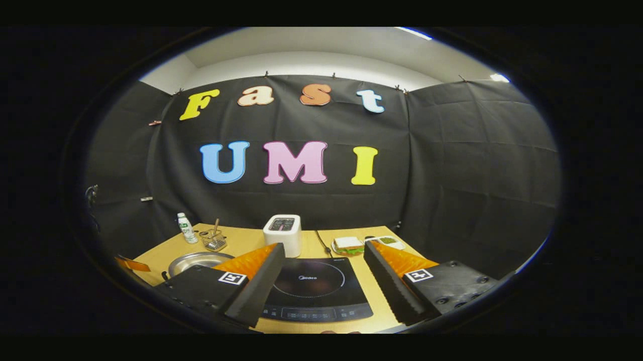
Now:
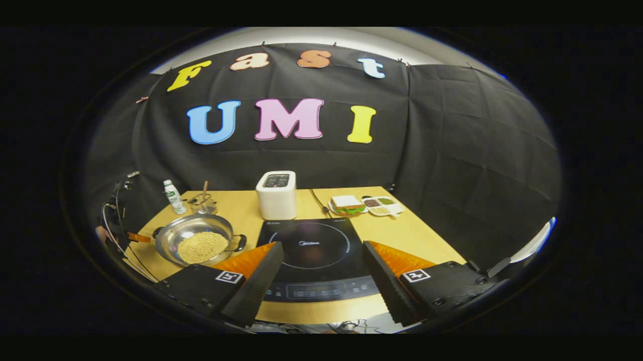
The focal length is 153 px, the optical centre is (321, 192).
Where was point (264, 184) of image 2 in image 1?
[270, 227]
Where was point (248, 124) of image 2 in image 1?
[257, 166]
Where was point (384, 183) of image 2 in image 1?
[389, 222]
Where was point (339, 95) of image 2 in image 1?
[342, 136]
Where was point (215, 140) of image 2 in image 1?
[227, 179]
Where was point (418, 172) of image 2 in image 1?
[422, 207]
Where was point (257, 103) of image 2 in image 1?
[265, 145]
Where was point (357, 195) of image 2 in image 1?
[360, 236]
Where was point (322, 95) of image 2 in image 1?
[325, 137]
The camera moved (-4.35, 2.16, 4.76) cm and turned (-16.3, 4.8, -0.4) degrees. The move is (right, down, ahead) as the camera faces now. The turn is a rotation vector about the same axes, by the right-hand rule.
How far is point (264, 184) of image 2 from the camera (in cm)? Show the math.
Same point in image 1: (270, 227)
Lens distortion: too large to triangulate
Depth ≈ 46.8 cm
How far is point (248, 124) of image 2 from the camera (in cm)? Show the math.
Same point in image 1: (257, 166)
Lens distortion: too large to triangulate
Depth ≈ 66.7 cm
